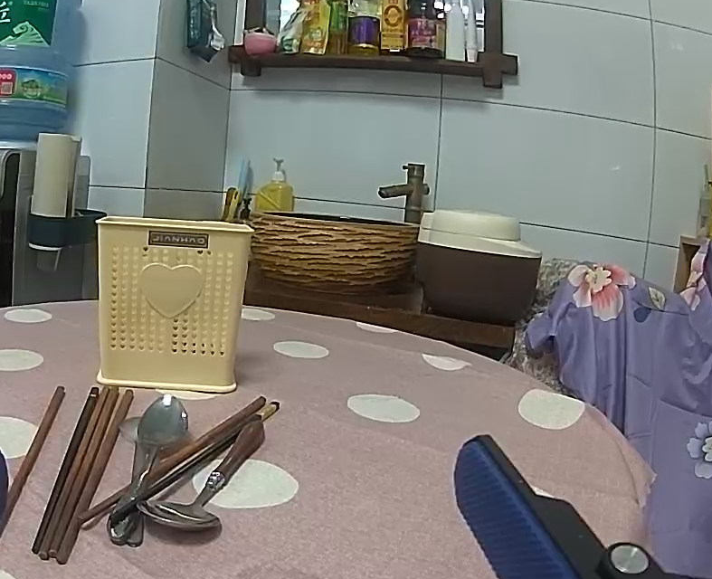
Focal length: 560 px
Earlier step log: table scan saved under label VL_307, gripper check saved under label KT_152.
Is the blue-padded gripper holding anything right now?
Nothing that can be seen
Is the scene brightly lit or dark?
Fairly bright, slightly soft
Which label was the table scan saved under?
The table scan was saved under label VL_307.
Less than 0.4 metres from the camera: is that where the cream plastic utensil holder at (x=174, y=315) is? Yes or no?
No
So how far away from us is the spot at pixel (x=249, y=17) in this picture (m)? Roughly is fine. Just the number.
1.4
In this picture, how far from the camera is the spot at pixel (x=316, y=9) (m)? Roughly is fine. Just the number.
1.3
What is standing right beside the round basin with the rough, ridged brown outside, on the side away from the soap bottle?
A dark brown container with a cream lid is next to the basin.
